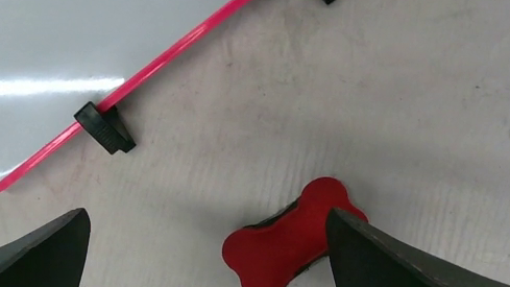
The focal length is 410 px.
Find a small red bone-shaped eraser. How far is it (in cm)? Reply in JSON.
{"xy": [287, 241], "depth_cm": 20.4}
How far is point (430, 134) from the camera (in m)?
0.210
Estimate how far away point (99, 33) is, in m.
0.221
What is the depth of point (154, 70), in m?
0.228
